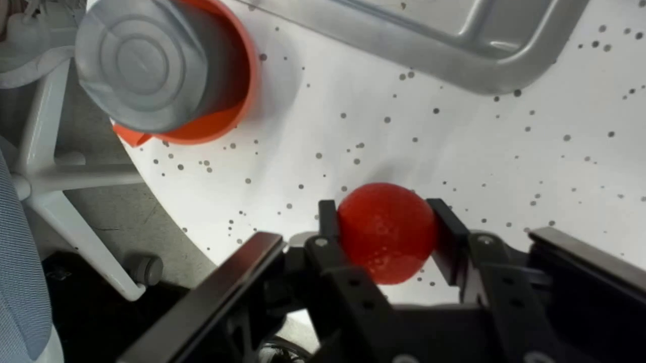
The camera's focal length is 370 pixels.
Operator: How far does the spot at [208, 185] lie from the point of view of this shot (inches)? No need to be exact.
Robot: Roughly 8 in.
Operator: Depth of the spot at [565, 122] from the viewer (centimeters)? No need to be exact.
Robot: Roughly 17 cm.
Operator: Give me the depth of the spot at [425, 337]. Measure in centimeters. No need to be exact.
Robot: Roughly 8 cm.
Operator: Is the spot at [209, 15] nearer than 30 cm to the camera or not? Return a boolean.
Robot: True
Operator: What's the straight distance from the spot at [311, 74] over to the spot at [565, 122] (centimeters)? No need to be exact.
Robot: Roughly 12 cm.
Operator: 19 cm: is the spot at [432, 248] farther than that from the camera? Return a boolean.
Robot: False
